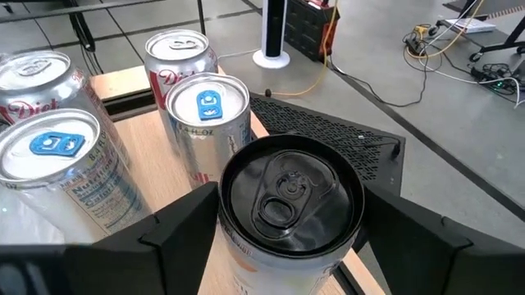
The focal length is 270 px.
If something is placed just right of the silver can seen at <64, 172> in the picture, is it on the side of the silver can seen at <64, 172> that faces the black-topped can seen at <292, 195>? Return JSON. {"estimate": "yes"}
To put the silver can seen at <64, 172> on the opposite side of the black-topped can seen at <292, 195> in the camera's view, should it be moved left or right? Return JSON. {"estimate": "right"}
